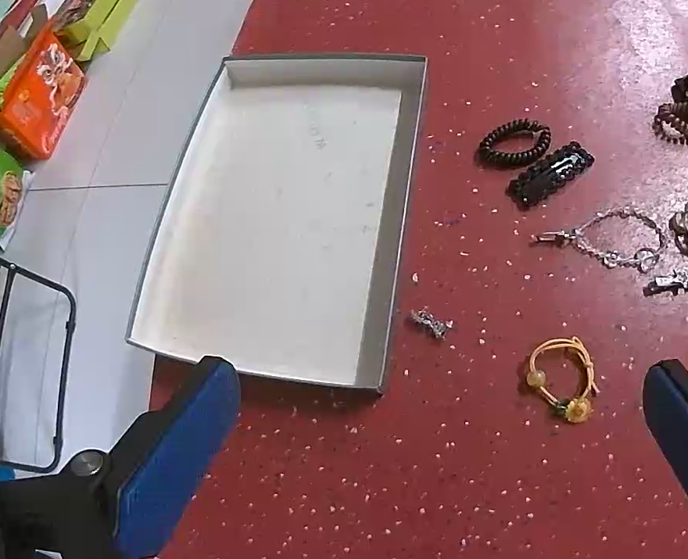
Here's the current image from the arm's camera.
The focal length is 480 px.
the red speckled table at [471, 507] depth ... 30.1 cm
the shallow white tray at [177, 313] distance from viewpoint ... 39.4 cm
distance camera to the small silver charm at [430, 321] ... 34.8 cm
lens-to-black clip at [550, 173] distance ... 36.2 cm
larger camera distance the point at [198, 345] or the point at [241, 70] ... the point at [241, 70]
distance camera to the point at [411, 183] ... 39.1 cm
